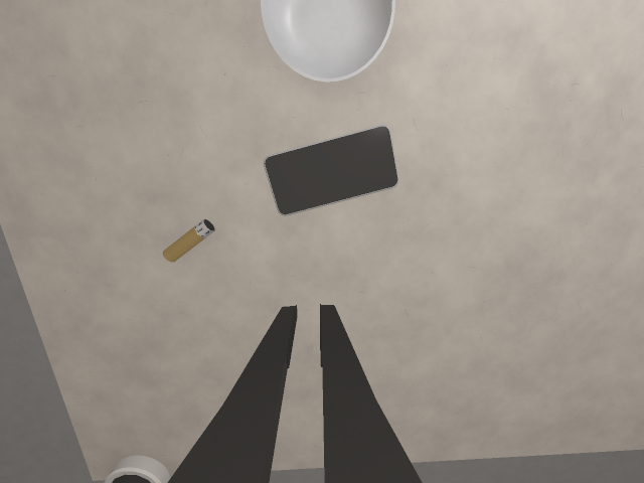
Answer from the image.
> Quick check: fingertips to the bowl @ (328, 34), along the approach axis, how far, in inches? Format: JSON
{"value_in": 7.4}
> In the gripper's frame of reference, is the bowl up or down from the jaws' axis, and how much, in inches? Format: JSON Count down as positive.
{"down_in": -8.2}
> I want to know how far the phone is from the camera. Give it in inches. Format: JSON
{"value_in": 11.3}
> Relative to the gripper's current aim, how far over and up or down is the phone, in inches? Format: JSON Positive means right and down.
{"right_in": 0.8, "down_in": -2.9}
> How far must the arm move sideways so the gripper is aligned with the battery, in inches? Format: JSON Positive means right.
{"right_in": -5.8}
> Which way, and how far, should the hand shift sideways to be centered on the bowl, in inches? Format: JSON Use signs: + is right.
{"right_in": 0.6}
